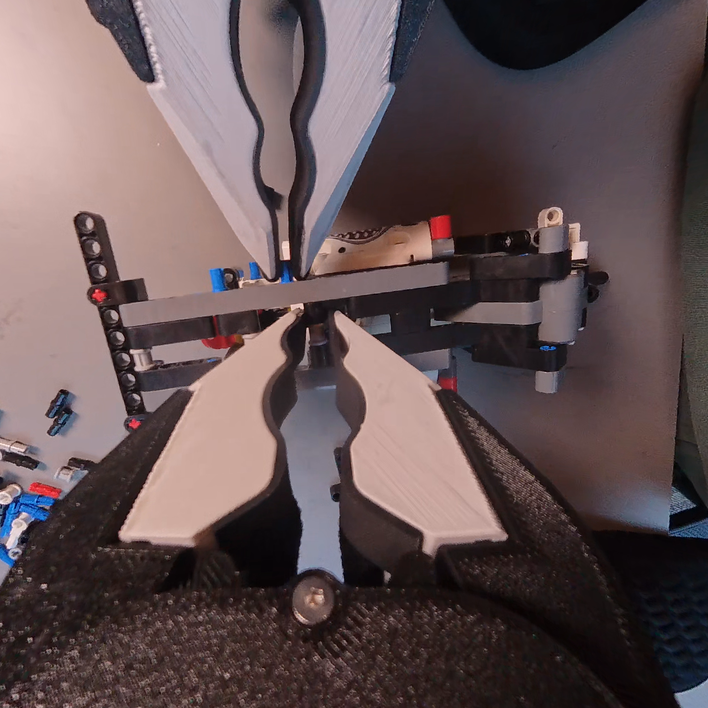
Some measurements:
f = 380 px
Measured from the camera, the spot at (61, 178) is 170 mm away.
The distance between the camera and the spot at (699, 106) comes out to 211 mm.
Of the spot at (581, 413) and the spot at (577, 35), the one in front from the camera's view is the spot at (577, 35).
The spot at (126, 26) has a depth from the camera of 79 mm.
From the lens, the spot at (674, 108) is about 219 mm away.
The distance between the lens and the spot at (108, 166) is 173 mm.
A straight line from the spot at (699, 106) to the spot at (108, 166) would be 295 mm long.
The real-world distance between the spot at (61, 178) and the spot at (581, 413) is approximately 318 mm.
